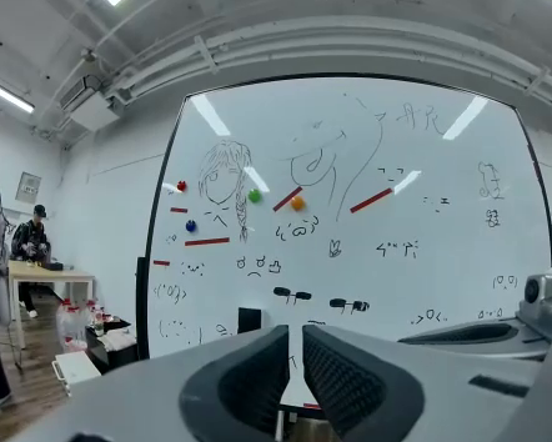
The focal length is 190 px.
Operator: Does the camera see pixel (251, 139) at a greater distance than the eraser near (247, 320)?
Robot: Yes
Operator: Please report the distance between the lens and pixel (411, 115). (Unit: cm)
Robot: ~39.4 cm
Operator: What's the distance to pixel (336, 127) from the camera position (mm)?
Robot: ~434 mm
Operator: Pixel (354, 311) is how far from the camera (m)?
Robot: ~0.335 m
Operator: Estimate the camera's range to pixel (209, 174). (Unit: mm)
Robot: ~495 mm
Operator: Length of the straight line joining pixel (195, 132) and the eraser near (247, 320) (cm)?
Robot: ~54.8 cm
